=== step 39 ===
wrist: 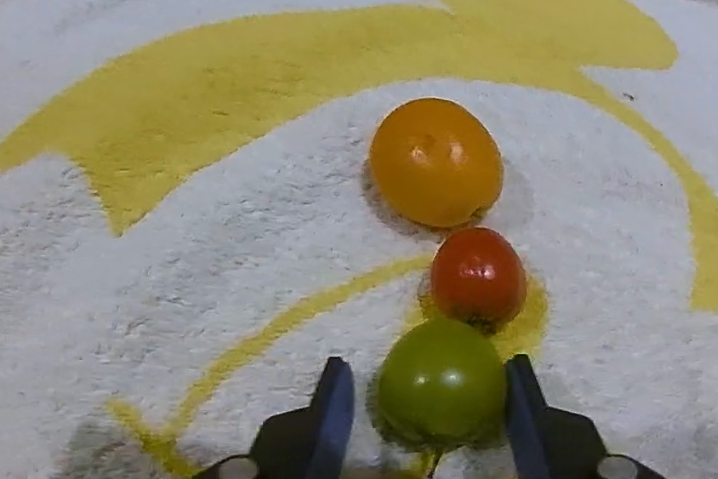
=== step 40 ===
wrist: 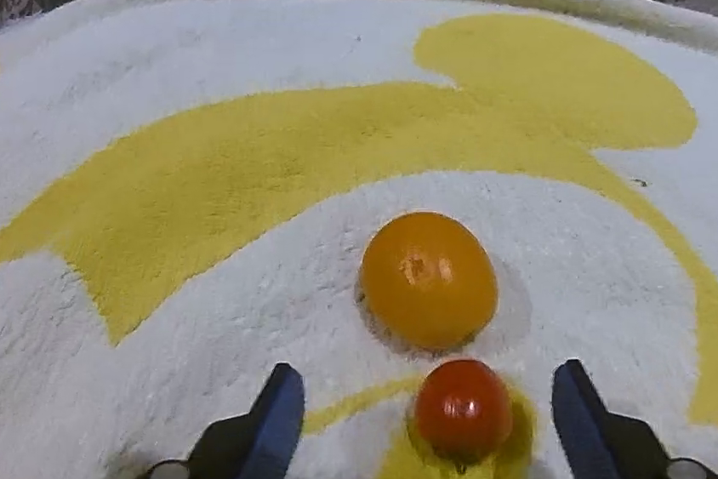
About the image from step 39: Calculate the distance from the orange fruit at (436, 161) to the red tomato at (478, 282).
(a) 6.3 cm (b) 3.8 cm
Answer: b
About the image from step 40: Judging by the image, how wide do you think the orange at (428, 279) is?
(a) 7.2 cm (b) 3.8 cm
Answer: b
